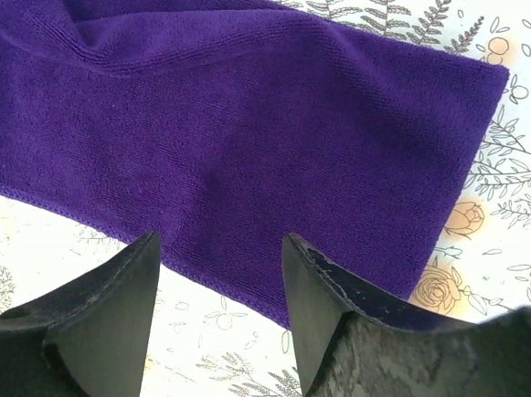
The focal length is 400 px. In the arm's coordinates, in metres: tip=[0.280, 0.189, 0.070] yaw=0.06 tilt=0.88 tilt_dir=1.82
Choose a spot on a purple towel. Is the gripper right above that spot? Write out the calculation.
Purple towel: at (152, 103)
Where the gripper would land: (244, 225)
Offset right in the image ≈ -0.048 m
Offset up in the image ≈ 0.063 m
Image right, in the arm's axes = (cos(yaw), sin(yaw)) = (cos(0.06), sin(0.06)) = (0.998, 0.060)
Image up, in the arm's axes = (-sin(yaw), cos(yaw)) = (-0.060, 0.998)
Move = offset right · image right + offset up · image up = -0.048 · (0.998, 0.060) + 0.063 · (-0.060, 0.998) = (-0.052, 0.060) m
Goal = tip + move = (0.280, 0.189) + (-0.052, 0.060) = (0.228, 0.249) m
Distance to move = √((-0.052)² + 0.060²) = 0.079 m
Lined up (within 0.02 m)? 0.079 ≥ 0.02, so no
